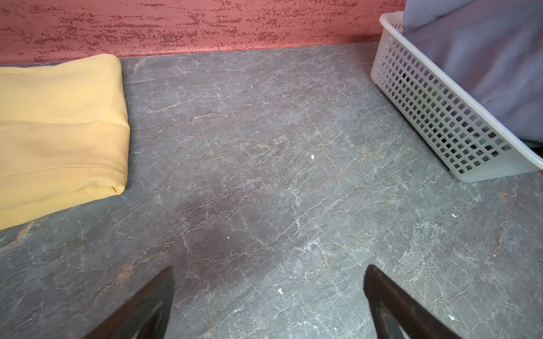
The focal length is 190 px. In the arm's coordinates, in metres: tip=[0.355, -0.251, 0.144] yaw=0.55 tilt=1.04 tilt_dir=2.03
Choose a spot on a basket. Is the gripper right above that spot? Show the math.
Basket: pixel (426, 102)
Spot straight below the gripper: (247, 290)
Error right in the picture ≈ 0.289 m
Error up in the picture ≈ 0.258 m
Picture right, in the arm's axes = (cos(yaw), sin(yaw)) = (cos(0.55), sin(0.55)) = (0.853, 0.523)
Picture up, in the arm's axes = (-sin(yaw), cos(yaw)) = (-0.523, 0.853)
Move = error right × picture right + error up × picture up = 0.289 × (0.853, 0.523) + 0.258 × (-0.523, 0.853) = (0.112, 0.371) m
New position = tip + move = (0.355, -0.251) + (0.112, 0.371) = (0.467, 0.120) m
Length of the move = √(0.112² + 0.371²) = 0.388 m
Lined up (within 0.02 m)? 0.388 ≥ 0.02, so no
